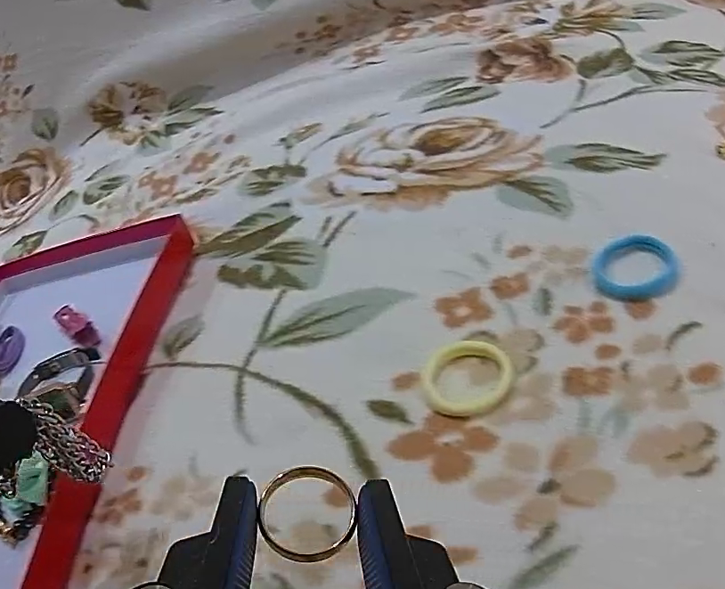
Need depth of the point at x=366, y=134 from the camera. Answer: roughly 415 mm
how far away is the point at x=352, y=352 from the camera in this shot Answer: roughly 259 mm
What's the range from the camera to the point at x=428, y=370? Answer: roughly 232 mm
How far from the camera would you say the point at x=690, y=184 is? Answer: roughly 266 mm
